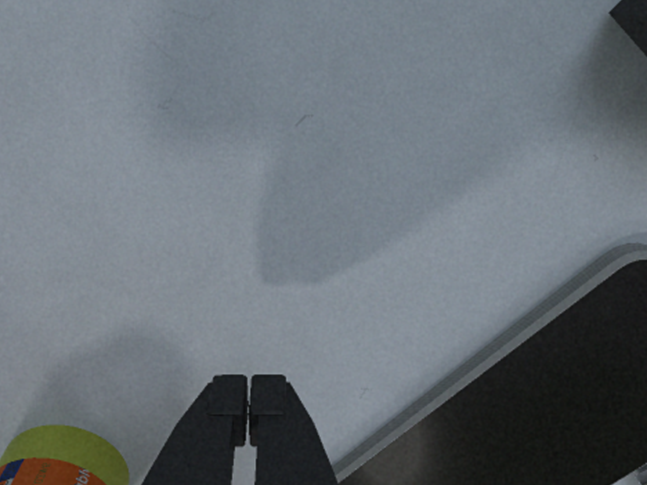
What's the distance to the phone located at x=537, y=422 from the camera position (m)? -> about 0.182 meters
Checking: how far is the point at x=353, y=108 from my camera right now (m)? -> about 0.144 meters
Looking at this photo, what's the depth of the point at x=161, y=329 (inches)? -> about 6.6 inches
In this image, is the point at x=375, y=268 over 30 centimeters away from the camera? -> no
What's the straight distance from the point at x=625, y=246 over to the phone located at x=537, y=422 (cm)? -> about 6.2 centimeters
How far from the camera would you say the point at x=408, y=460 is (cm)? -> about 18.7 centimeters
